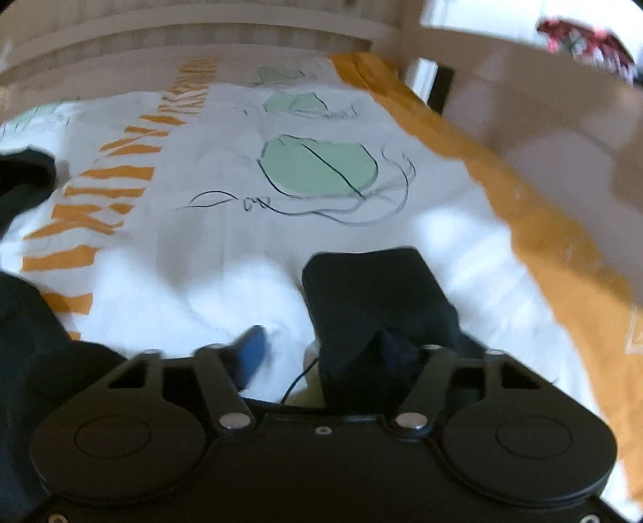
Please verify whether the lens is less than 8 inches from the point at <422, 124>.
no
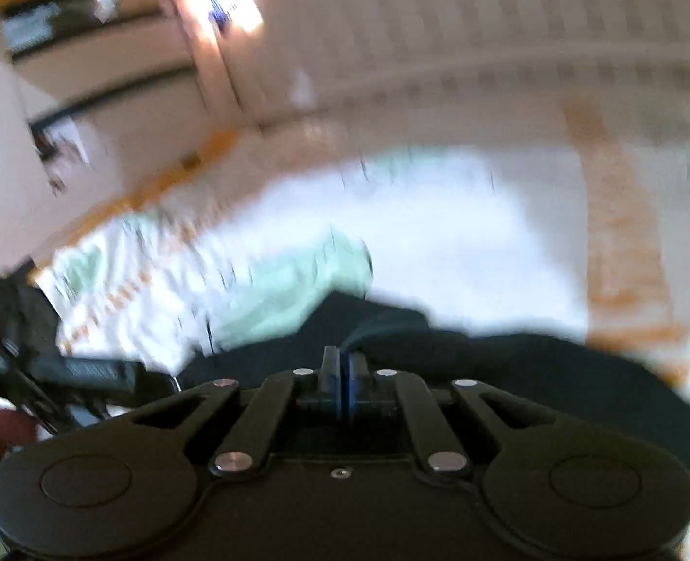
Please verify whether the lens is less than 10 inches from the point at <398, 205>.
no
